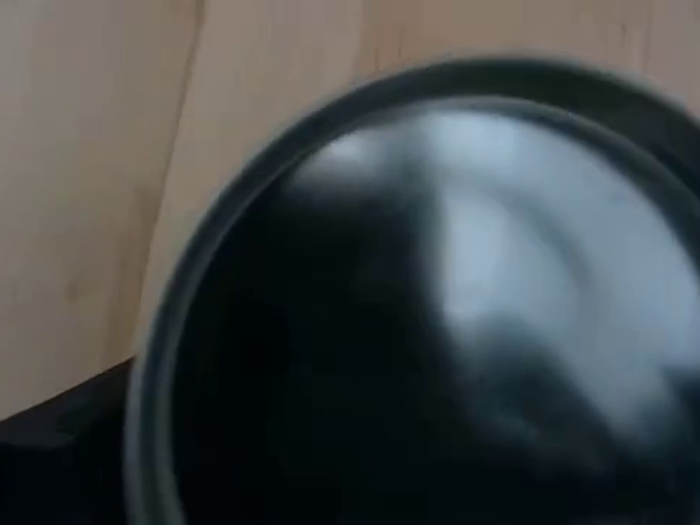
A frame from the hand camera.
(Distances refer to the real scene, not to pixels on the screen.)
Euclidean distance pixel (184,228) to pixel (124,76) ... 0.05 m
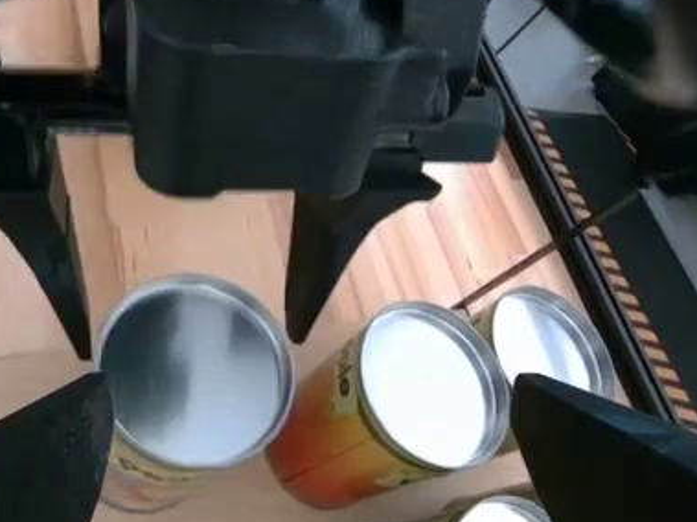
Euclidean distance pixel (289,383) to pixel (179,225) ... 0.21 m
